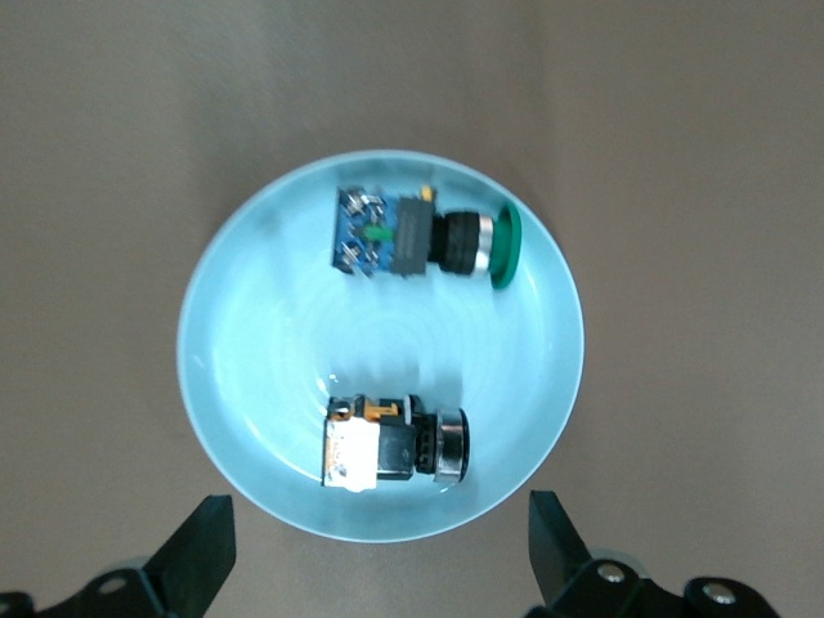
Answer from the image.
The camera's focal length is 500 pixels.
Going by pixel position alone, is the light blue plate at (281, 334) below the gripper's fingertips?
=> no
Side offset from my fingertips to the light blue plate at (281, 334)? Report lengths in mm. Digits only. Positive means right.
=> -54
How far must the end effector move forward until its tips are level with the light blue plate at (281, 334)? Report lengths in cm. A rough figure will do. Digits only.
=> 8
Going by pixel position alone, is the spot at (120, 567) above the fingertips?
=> no
